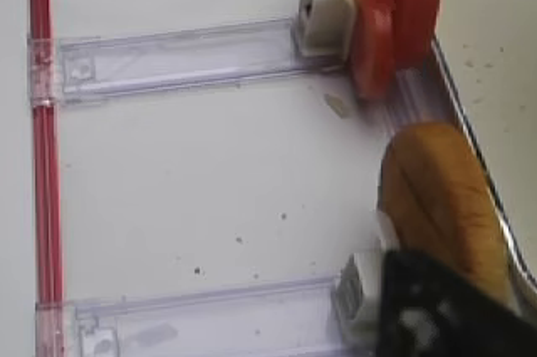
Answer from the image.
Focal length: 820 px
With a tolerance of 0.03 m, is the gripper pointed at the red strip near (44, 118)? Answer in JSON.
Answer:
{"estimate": false}
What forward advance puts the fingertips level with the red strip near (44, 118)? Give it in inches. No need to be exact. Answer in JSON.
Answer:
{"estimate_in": 10}
